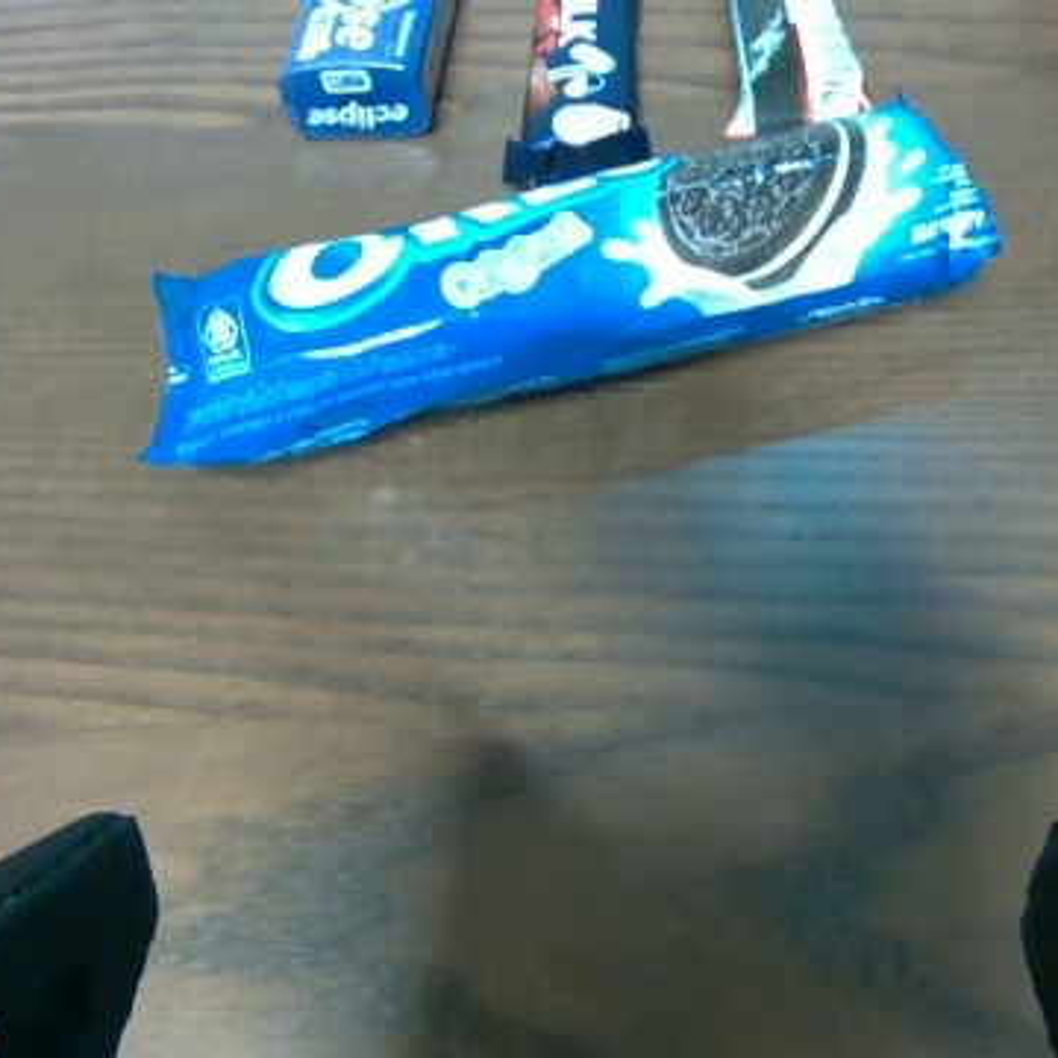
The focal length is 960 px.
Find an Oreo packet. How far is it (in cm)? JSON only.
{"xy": [648, 263], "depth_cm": 19.3}
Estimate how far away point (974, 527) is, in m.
0.20
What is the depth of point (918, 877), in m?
0.17
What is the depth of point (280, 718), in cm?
19.2
